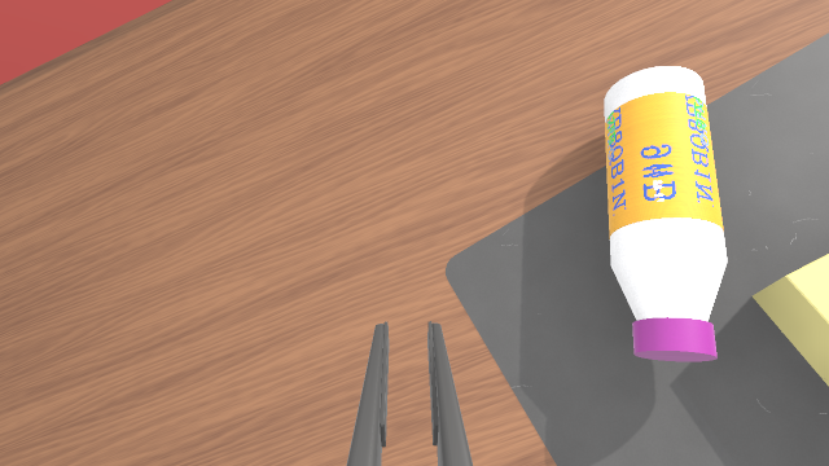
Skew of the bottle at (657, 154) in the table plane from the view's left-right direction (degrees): 83
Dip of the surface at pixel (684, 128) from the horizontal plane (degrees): 18
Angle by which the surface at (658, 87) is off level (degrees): 6
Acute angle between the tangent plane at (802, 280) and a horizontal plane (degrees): 1
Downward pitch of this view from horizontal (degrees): 64
